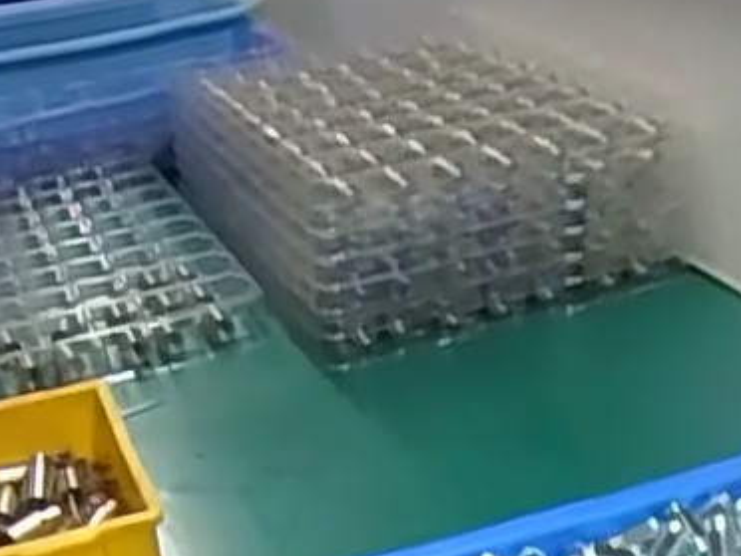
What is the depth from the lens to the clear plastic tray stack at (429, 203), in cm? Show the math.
Edges: (187, 190), (668, 137)
True span parallel to the image plane ≈ 35.6 cm
Span in the image = √((668 - 187)² + (190 - 137)²) = 484 px
Focal length ≈ 1260 px
Depth = focal length × true span / span in the image = 1260 × 35.6 / 484 = 92.7 cm
